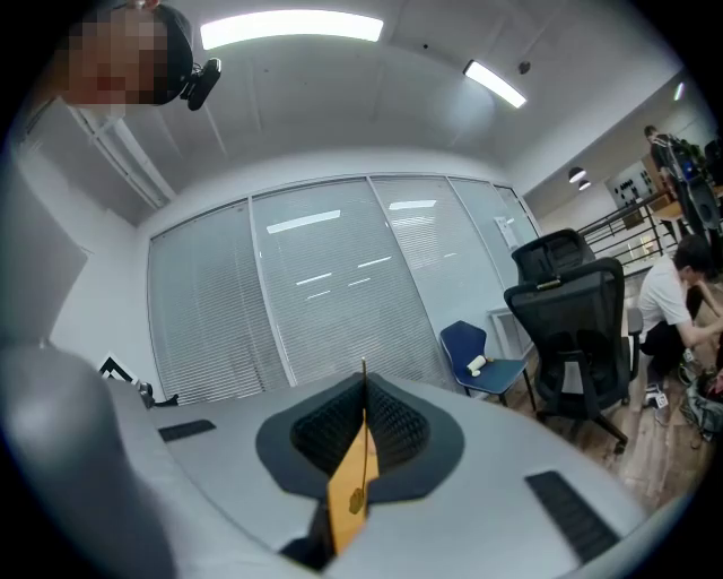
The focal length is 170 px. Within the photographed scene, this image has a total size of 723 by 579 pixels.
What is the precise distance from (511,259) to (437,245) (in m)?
1.23

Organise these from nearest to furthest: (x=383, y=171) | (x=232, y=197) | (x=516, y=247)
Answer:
(x=232, y=197)
(x=383, y=171)
(x=516, y=247)

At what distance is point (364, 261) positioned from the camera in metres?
1.31

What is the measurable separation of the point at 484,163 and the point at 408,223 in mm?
2503

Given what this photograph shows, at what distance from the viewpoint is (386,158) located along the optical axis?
1.67 meters

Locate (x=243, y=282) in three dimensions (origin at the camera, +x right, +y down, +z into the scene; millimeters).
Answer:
(-866, -56, 1077)

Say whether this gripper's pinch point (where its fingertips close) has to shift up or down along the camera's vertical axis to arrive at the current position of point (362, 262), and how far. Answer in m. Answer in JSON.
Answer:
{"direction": "up", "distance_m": 0.260}

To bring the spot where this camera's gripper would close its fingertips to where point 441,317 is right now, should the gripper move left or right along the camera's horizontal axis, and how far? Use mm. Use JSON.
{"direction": "right", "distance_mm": 640}

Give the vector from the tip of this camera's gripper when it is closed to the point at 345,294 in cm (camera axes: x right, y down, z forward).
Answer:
(-13.0, -2.0, 110.6)

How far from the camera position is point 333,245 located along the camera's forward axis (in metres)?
1.28

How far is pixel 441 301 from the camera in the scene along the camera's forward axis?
1.37 metres

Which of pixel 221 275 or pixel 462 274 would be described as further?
pixel 462 274

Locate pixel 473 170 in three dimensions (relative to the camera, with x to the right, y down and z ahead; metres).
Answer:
(1.713, -1.873, 2.077)

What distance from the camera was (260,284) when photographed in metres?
1.09

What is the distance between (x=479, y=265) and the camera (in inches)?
62.61

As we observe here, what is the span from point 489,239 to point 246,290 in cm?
252.2

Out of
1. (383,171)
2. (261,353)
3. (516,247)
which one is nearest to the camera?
(261,353)

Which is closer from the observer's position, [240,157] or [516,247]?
[240,157]

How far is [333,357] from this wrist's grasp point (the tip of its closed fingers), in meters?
1.08

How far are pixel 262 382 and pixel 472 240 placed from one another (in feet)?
7.57

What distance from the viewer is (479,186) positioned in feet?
6.68

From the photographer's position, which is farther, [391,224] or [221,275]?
[391,224]

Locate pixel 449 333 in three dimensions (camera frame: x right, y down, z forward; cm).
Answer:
(67.3, 34.3, 125.7)

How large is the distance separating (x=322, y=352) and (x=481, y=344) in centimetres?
126.1

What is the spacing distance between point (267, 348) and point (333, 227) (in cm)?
102.5

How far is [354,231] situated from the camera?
1.35m

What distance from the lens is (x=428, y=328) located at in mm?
1290
